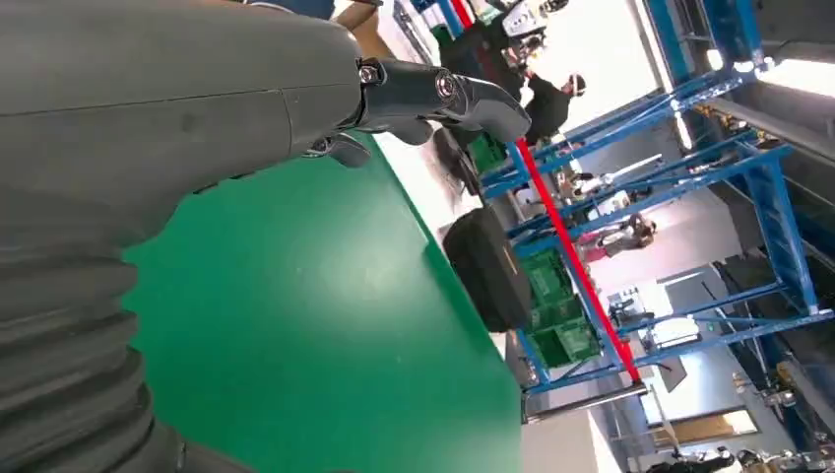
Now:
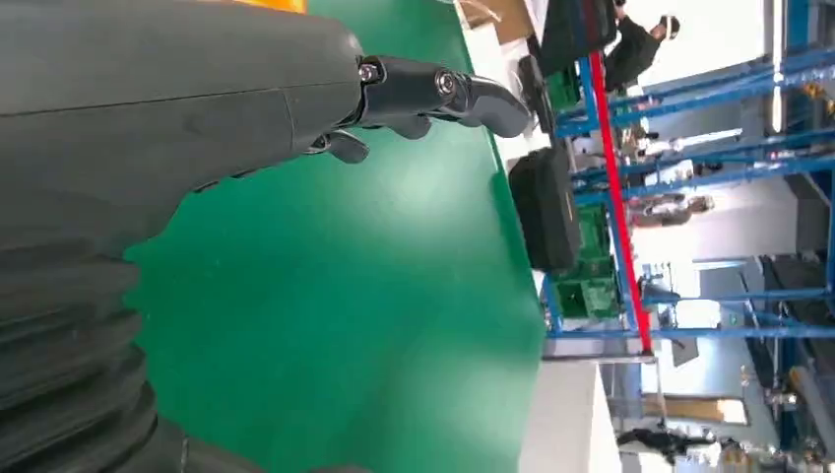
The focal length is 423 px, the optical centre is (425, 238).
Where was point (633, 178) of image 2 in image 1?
[578, 217]
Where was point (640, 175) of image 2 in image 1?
[583, 213]
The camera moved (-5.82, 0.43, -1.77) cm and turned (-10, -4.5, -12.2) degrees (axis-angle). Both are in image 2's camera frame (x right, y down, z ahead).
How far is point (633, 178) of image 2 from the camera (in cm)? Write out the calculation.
In image 1: (578, 217)
Lens distortion: small
Corrected for the turn = (578, 217) rotated by (10, 4.5, 12.2) degrees = (629, 179)
Disparity in x = 629 - 633 = -4 px, too small to triangulate
Depth ~ 278.1 cm
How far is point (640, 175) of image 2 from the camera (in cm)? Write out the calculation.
In image 1: (583, 213)
Lens distortion: small
Corrected for the turn = (583, 213) rotated by (10, 4.5, 12.2) degrees = (635, 176)
Disparity in x = 635 - 640 = -5 px, too small to triangulate
Depth ~ 277.5 cm
